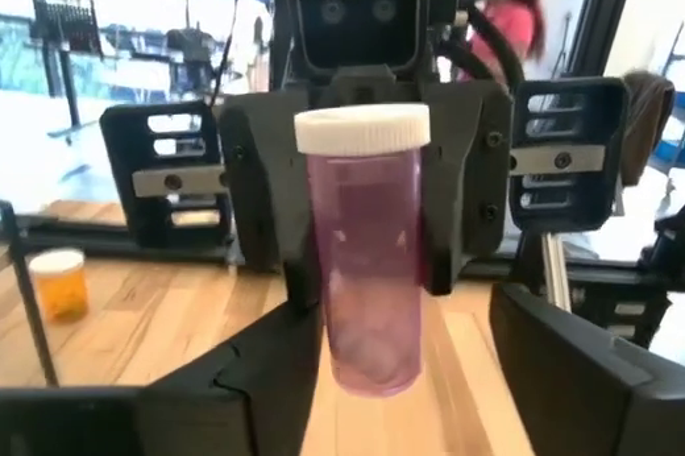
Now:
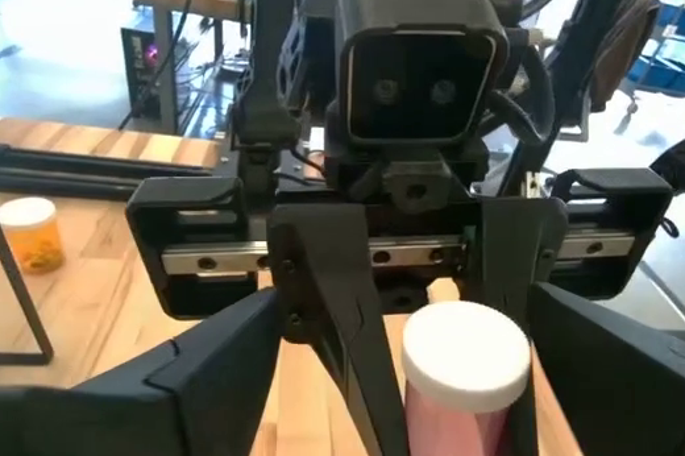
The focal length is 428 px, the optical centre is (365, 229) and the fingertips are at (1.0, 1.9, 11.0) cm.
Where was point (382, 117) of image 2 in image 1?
[334, 44]
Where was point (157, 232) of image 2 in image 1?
[129, 146]
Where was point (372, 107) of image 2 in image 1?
[322, 29]
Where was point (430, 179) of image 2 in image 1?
[375, 82]
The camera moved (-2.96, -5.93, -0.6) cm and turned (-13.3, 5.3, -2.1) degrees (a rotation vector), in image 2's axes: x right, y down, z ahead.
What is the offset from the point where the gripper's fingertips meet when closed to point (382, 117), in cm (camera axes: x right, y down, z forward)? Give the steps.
Match in image 1: (334, 44)
Lens distortion: small
Corrected for the turn = (334, 44) rotated by (13.3, -5.3, 2.1) degrees = (296, -95)
Disparity in y = -95 − 117 = -212 px
Pixels from centre = -95 − 229 = -324 px
Depth = (focal length × move down − pixels from centre × move ahead) ÷ disparity = (428 × (-5.93) − (-324) × (-0.6)) ÷ (-212) = (-2538.04 − 194.4) ÷ (-212) = -2732.44 ÷ (-212) = 12.9 cm
Right of the camera = (x − centre x) × depth ÷ focal length = (382 − 365) × 12.9 ÷ 428 = 0.5 cm
Down from the camera = (y − centre y) × depth ÷ focal length = (117 − 229) × 12.9 ÷ 428 = -3.4 cm
From the fingertips = (right, down, depth) − fingertips = (0.5, -3.4, 12.9) − (1.0, 1.9, 11.0) = (-0.5, -5.3, 1.9) cm
Between the fingers? no
